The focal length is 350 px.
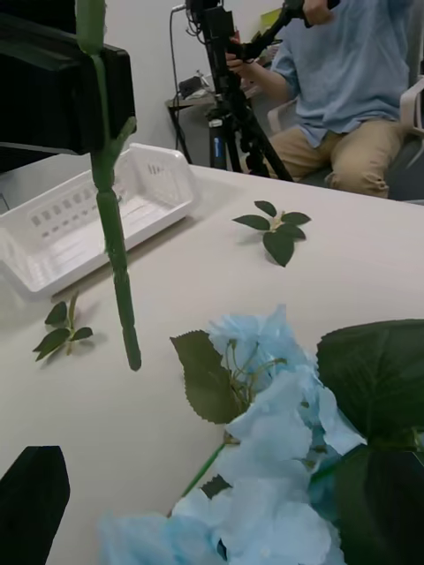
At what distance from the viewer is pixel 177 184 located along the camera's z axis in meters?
0.68

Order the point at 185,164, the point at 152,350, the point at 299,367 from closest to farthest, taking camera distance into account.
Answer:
the point at 299,367 < the point at 152,350 < the point at 185,164

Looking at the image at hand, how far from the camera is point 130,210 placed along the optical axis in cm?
80.1

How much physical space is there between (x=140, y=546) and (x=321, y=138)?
1.44 meters

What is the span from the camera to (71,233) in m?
0.80

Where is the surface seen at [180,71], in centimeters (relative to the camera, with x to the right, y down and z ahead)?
(-16.8, -133.1, 216.1)

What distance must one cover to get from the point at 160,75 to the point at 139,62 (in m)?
0.15

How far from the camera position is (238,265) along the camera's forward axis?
1.665 ft

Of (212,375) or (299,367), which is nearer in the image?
(299,367)

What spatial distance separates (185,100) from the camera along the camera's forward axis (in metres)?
2.10

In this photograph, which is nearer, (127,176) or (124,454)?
(124,454)

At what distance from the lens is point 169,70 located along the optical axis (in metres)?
2.11

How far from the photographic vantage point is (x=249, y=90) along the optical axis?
162.0 cm

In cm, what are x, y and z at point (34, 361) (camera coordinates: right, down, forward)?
(-24.5, 11.0, 48.9)

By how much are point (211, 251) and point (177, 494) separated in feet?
1.19

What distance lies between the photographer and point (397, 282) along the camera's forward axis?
38.1cm
